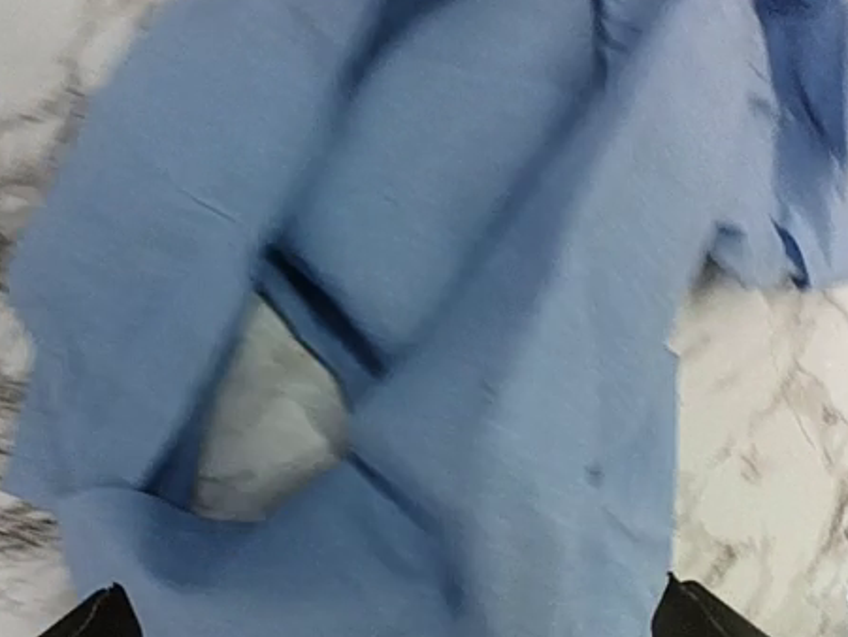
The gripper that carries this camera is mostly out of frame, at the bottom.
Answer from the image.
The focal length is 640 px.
Prompt: Find the depth of the blue cloth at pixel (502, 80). Use cm.
Response: 17.3 centimeters.

Prompt: how much left or right till im lined up with the blue cloth
Use cm.
Response: 3.1 centimeters to the right.

Prompt: According to the camera on the gripper, do we move up or down to point at the blue cloth?
Response: Up.

